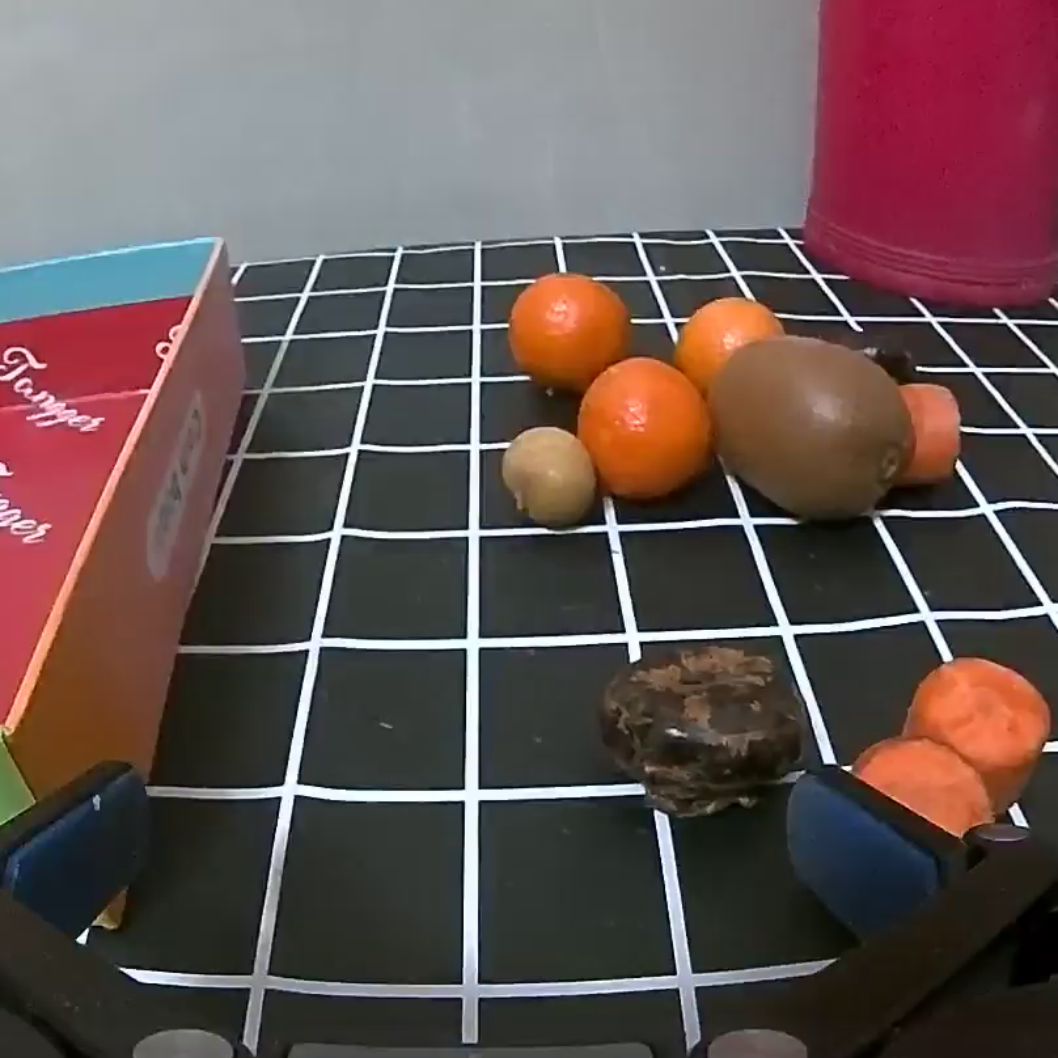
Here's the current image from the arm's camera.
Question: If this photo were mirrored top-to-bottom, would the small tan fruit at (547, 468) appear on the right or left of the brown kiwi at (809, 420)?
Answer: left

Question: Which edge of the image, right or left, should be trimmed inward to remove the brown kiwi at (809, 420) while keeping the small tan fruit at (547, 468)?
Answer: right

Question: To drag a selection box from the center of the small tan fruit at (547, 468) to the center of the dark wrinkled fruit at (701, 722) in top-origin pixel coordinates, would the y displacement be negative or positive?
Answer: positive

Question: If both were equally far from the lens, would the brown kiwi at (809, 420) block more of the view behind it than the small tan fruit at (547, 468)?
Answer: yes

Question: If the dark wrinkled fruit at (701, 722) were dragged vertically to the bottom of the photo, would the bottom-right quarter contain it?
Answer: yes

